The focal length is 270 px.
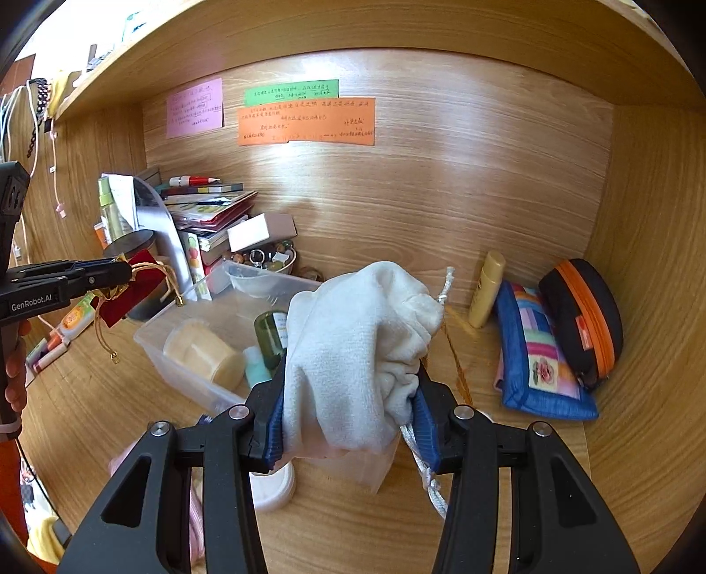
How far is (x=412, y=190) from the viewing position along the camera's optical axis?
0.32m

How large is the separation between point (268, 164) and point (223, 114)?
12.2 centimetres

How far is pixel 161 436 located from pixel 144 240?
34.9 cm

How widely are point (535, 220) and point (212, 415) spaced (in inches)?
17.20

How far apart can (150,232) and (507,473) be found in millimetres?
519

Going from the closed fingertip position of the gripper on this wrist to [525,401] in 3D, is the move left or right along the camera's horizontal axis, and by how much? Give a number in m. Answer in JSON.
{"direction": "right", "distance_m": 0.157}

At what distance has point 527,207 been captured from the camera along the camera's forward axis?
0.920 feet

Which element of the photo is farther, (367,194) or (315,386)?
(367,194)

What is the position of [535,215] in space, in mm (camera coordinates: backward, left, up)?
(-280, -241, 101)

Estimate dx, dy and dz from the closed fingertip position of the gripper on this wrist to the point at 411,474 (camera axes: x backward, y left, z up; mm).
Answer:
(-59, -52, -116)

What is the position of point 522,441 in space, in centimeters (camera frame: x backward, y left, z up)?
(-6.2, -5.4, -4.6)

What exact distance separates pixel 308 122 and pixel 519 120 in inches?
10.53

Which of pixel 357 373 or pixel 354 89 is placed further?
pixel 354 89

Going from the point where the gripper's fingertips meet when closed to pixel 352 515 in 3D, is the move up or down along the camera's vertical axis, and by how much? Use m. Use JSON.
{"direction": "down", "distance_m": 0.135}

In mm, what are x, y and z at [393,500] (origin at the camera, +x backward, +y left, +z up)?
(-169, -36, -165)

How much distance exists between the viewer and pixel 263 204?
0.40m

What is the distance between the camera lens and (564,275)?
23.8 cm

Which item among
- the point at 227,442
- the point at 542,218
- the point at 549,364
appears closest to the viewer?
the point at 227,442

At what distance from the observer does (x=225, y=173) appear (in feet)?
1.25

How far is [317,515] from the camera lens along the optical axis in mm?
157

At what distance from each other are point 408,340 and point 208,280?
28.4 cm

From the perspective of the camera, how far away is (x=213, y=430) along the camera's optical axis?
0.210 ft

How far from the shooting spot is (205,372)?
209mm

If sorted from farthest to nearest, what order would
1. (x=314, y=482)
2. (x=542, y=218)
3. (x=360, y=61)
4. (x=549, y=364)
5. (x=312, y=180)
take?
(x=312, y=180), (x=542, y=218), (x=360, y=61), (x=549, y=364), (x=314, y=482)

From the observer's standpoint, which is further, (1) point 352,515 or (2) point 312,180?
(2) point 312,180

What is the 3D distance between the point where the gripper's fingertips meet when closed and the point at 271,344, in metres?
0.15

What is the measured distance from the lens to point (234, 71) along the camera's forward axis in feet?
0.91
